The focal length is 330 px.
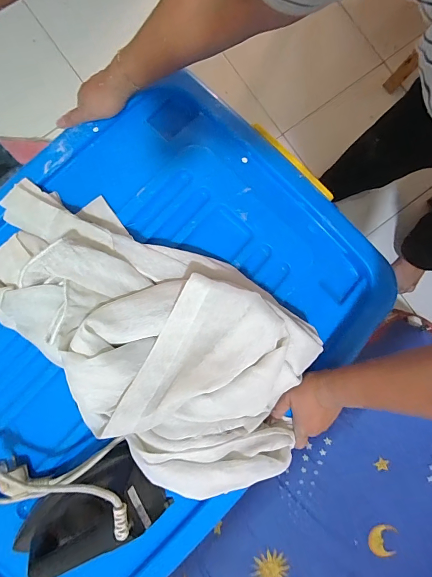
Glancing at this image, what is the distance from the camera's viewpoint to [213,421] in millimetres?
414

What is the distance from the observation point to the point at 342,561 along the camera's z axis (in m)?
0.700

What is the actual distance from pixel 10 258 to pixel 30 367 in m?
0.159

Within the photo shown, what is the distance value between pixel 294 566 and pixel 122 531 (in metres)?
0.509

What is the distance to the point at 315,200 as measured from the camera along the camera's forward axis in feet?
1.721

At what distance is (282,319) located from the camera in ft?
1.317

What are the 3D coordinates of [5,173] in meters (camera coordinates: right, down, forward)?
(-0.573, -0.314, 0.855)

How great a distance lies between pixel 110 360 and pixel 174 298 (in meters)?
0.102

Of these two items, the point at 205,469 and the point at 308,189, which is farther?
the point at 308,189

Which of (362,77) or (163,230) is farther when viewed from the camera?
(362,77)

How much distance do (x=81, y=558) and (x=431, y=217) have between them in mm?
1032

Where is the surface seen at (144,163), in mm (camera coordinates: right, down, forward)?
(-108, -190, 479)

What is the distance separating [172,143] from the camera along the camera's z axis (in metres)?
0.485

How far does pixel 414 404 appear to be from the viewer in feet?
1.200

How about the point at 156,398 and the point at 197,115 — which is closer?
the point at 156,398

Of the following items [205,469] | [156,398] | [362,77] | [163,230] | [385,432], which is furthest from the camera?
[362,77]

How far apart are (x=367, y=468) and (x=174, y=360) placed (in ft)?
1.692

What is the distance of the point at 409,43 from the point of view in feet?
3.016

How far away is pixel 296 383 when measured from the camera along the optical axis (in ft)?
1.468

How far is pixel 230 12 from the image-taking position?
31.5cm

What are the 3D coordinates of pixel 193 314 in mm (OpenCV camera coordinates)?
(-27, 30, 391)

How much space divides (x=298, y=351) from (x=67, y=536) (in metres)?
0.346

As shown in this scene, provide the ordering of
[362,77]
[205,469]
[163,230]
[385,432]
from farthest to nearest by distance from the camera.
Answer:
[362,77], [385,432], [163,230], [205,469]
